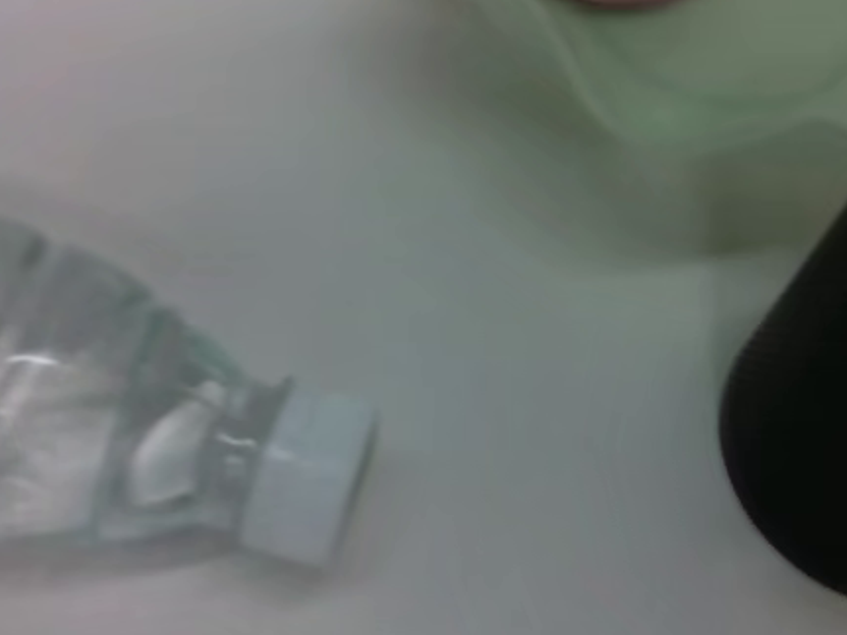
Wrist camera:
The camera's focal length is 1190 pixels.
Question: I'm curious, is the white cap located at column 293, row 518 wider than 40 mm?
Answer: no

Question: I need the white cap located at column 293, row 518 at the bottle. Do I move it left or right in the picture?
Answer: left

